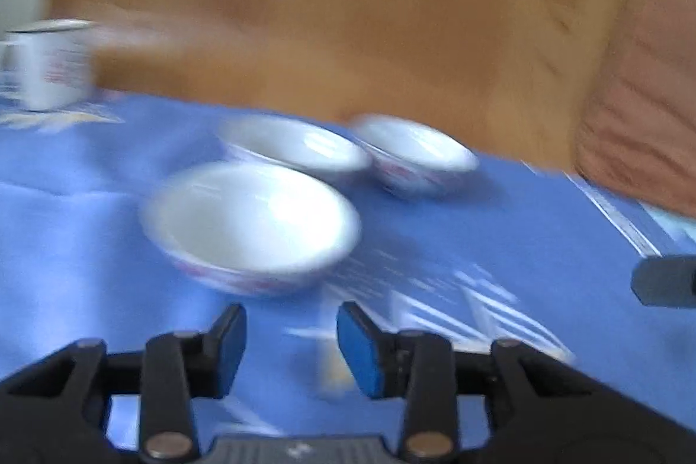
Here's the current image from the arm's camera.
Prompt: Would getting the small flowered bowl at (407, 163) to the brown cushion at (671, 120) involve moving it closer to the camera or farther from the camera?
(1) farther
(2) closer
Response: 1

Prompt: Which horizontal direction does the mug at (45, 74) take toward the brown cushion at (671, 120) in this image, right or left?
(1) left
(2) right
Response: 2

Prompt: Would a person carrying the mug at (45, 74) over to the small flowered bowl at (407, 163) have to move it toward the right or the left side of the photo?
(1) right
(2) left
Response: 1

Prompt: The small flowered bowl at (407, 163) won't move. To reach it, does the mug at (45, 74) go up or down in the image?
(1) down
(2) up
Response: 1

